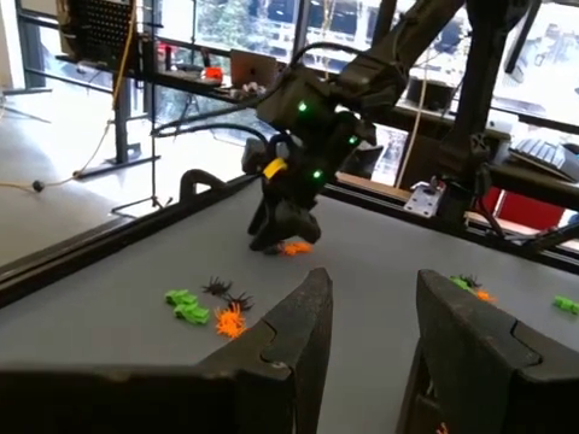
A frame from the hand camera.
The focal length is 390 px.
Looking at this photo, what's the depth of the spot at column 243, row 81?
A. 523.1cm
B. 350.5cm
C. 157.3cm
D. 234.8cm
D
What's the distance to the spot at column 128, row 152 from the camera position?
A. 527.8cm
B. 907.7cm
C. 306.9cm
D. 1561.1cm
C
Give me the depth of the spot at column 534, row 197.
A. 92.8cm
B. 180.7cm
A
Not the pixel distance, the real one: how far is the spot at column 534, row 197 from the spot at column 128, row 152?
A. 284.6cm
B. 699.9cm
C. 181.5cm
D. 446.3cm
A
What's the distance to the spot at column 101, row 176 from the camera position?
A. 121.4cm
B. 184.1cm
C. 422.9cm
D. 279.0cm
D
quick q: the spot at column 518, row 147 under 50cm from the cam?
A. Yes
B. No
B
